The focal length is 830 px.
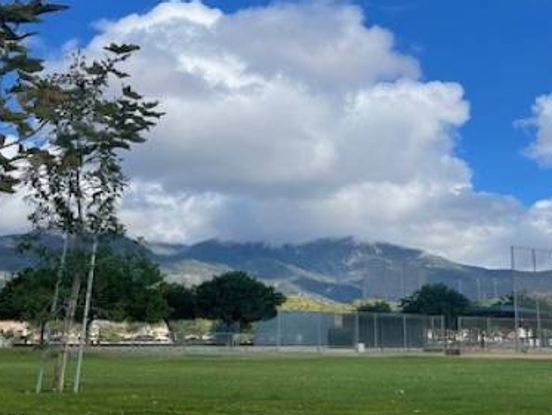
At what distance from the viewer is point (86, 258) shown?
750 inches

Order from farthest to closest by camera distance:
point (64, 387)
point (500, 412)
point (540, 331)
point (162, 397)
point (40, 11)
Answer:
1. point (540, 331)
2. point (64, 387)
3. point (162, 397)
4. point (500, 412)
5. point (40, 11)

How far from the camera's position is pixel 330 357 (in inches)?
2065

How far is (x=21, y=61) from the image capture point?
4746mm

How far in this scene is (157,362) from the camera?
43.1m

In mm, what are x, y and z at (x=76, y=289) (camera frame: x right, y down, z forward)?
(-4545, 1864, 18914)

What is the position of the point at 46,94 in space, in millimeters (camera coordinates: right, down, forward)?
(-1399, -690, 5044)

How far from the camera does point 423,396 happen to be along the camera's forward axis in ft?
61.0

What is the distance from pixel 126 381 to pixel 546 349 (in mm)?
50135

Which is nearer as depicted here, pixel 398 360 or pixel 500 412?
pixel 500 412

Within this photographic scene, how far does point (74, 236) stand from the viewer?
62.8 feet

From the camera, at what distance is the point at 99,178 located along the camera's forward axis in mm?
18713

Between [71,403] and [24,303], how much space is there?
5619 millimetres

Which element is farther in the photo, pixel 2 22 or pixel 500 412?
pixel 500 412

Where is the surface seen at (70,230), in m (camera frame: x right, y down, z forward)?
(-4.71, 0.52, 19.01)

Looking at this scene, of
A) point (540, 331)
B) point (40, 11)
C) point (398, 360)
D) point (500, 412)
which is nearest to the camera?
point (40, 11)

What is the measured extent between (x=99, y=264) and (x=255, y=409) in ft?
21.5

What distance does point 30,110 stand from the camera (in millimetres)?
4998

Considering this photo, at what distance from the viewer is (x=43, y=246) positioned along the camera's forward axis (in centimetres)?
1937

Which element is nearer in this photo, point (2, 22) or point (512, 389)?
point (2, 22)

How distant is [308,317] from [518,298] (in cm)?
1801

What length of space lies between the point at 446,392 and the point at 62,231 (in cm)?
986

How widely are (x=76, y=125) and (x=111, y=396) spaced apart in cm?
1243
